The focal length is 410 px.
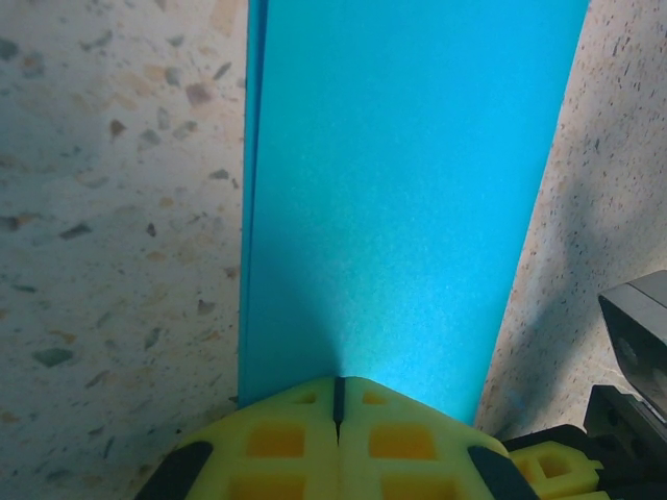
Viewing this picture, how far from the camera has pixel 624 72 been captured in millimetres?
145

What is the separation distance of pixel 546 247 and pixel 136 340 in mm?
139

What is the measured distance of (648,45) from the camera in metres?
0.152

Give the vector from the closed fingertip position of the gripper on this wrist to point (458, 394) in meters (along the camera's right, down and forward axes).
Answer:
(0.041, 0.014, 0.043)

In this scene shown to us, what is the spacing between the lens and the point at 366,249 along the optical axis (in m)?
0.086

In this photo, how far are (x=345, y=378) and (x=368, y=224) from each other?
0.109ft

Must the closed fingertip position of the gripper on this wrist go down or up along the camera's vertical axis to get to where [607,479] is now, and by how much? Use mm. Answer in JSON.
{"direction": "down", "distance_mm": 45}

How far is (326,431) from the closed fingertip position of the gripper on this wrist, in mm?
29

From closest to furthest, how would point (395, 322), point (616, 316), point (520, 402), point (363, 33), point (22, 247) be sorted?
1. point (22, 247)
2. point (363, 33)
3. point (395, 322)
4. point (616, 316)
5. point (520, 402)

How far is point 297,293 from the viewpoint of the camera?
0.078 metres

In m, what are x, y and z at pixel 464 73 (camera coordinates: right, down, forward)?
(0.029, -0.039, 0.090)

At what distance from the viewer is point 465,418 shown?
0.478ft

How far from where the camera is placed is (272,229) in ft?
0.230

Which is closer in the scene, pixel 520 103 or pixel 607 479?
pixel 520 103

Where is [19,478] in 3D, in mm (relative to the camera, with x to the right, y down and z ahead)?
(-44, 32, 56)

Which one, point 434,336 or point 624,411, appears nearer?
point 434,336

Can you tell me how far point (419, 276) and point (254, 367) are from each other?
0.153 feet

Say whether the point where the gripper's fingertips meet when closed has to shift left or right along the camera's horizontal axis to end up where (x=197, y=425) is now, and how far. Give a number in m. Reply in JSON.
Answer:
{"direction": "left", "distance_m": 0.026}

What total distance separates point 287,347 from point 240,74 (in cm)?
5.0

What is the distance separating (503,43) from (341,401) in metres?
0.089

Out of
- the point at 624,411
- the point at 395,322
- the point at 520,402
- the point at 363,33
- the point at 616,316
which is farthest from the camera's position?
the point at 520,402

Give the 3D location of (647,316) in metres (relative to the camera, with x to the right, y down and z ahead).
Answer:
(0.098, 0.021, 0.124)

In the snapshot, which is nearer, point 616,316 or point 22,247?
point 22,247

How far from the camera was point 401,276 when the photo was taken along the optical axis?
9.7 cm

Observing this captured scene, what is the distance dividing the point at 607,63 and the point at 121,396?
0.167 meters

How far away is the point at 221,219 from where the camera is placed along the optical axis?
0.209 feet

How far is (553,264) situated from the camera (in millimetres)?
157
